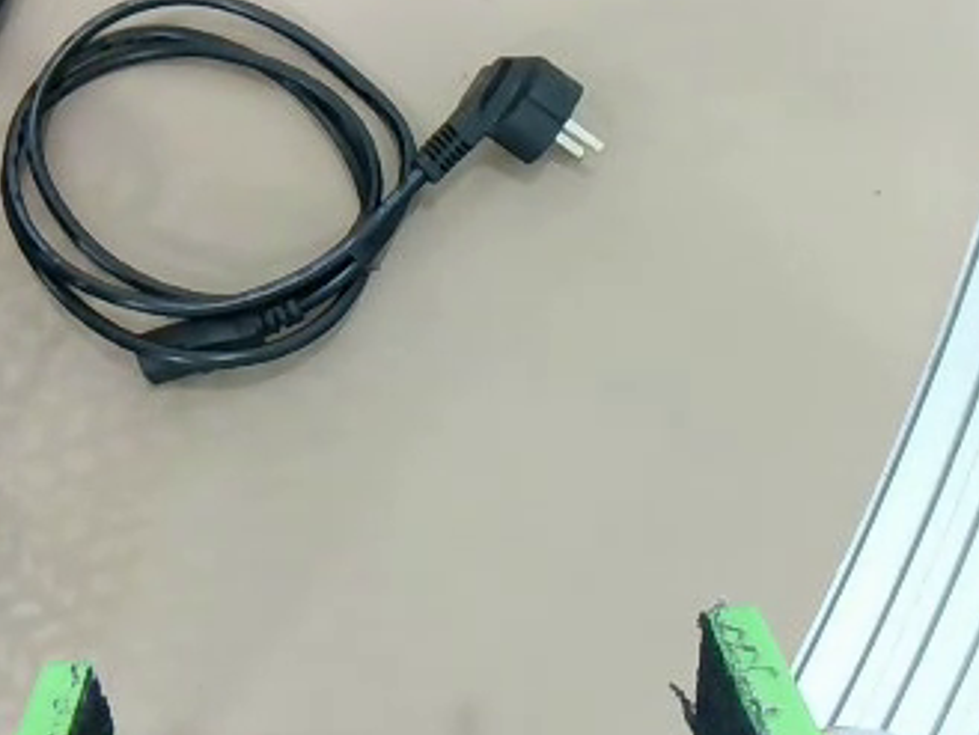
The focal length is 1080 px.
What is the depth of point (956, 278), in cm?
40.3
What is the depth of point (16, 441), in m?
0.390
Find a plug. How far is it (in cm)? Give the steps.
Position in the image: (519, 102)
Edge pixels: (495, 62), (509, 153)
Size in the image = √((509 - 495)² + (153 - 62)²) = 92 px
Actual size ≈ 3.6 cm
Distance from the camera = focal length × actual size / size in the image = 1080 × 3.6 / 92 = 42.3 cm
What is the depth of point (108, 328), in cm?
37.6
